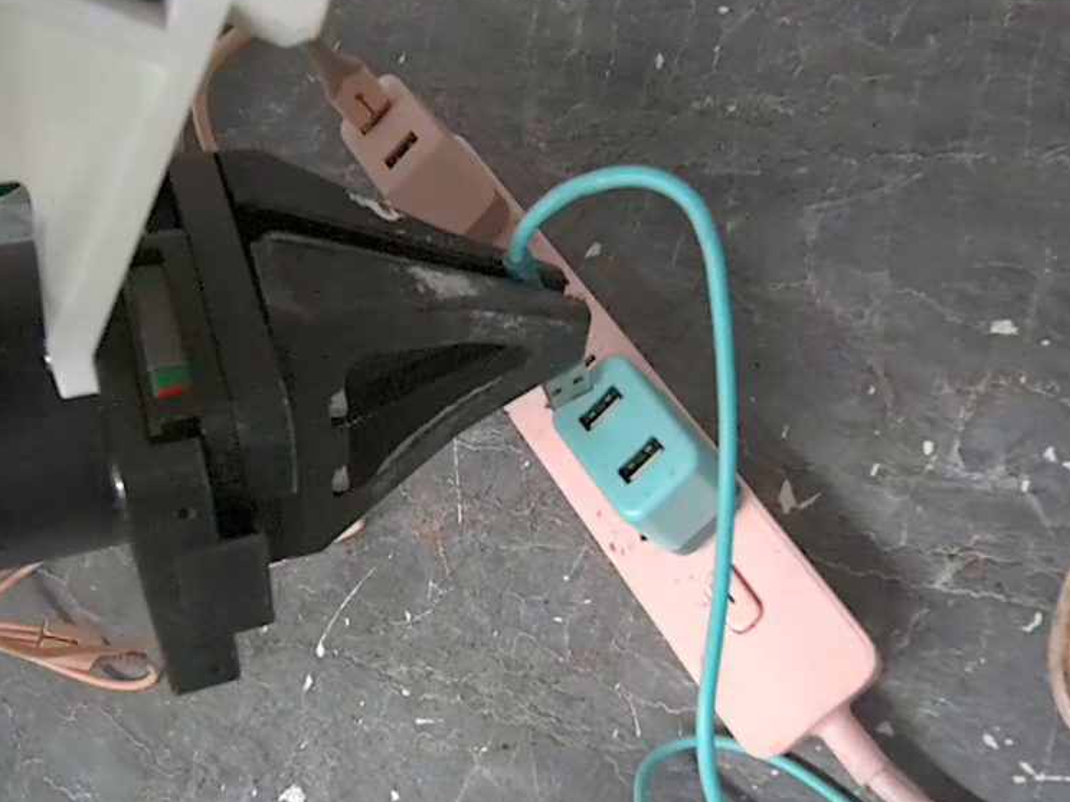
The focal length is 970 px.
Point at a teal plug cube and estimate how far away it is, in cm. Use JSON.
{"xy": [630, 435], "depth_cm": 24.5}
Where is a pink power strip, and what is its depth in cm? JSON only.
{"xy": [802, 663], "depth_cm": 26.1}
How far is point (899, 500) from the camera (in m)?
0.28
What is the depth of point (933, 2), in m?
0.31
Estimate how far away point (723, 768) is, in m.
0.29
